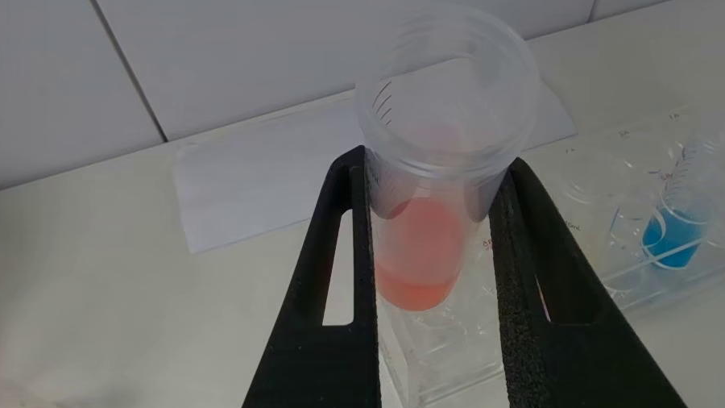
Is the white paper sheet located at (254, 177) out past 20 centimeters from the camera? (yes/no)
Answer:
Yes.
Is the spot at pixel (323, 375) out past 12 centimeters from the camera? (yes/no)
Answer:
No.
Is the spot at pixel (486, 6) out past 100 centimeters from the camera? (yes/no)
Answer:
No.
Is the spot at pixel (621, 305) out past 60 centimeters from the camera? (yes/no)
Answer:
No.
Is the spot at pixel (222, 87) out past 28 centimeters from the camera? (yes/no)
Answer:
Yes.
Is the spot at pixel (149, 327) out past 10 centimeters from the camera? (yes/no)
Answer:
Yes.
